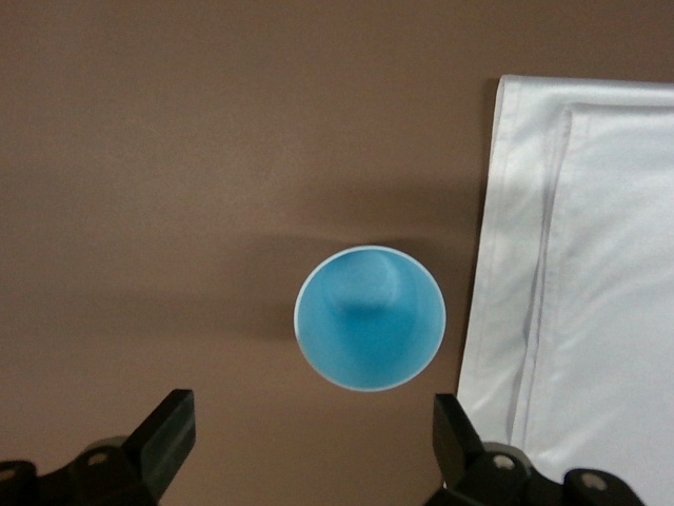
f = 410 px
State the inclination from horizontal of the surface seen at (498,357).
1 deg

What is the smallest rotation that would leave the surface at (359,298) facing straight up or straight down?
0 deg

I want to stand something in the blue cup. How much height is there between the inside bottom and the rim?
77 millimeters

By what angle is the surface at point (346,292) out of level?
2 deg

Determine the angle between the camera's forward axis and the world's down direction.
8 deg

